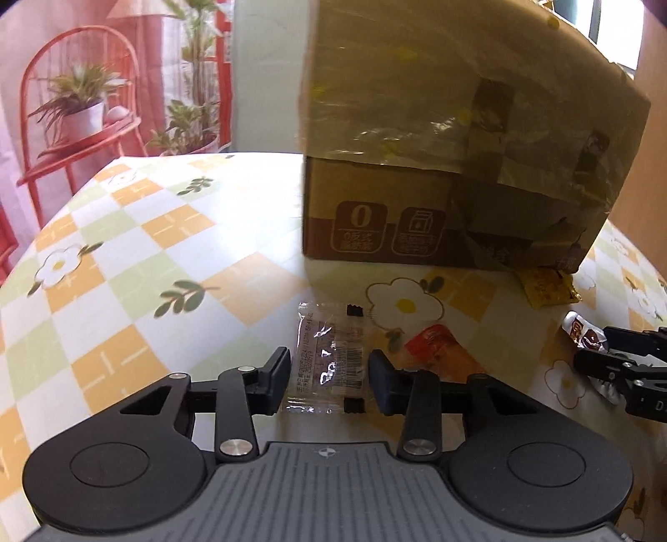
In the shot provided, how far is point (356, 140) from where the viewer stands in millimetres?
139

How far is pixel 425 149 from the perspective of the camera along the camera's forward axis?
143mm

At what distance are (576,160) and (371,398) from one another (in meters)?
0.19

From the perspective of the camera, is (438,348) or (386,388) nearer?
(386,388)

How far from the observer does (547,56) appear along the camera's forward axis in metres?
0.10

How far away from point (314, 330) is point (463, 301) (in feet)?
0.31

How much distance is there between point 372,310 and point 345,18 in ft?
0.47

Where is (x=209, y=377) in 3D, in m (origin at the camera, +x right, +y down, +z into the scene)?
(-0.054, 0.043, 0.127)

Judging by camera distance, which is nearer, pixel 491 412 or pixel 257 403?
pixel 491 412

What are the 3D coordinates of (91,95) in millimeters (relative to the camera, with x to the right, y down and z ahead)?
(-560, -427, 470)

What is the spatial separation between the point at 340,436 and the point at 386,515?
7.9 cm

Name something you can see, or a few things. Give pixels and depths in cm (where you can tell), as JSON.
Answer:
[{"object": "clear snack packet", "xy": [327, 359]}, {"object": "desk", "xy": [125, 250], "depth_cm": 18.4}, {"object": "orange-and-red snack packet", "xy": [434, 342], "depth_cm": 15.3}]

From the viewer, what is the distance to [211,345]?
13.9 centimetres

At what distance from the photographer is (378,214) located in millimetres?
171

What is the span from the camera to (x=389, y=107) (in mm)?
128

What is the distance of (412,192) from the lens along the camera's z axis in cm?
16.1

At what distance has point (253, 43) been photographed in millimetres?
983

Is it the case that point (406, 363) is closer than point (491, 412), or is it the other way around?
point (491, 412)
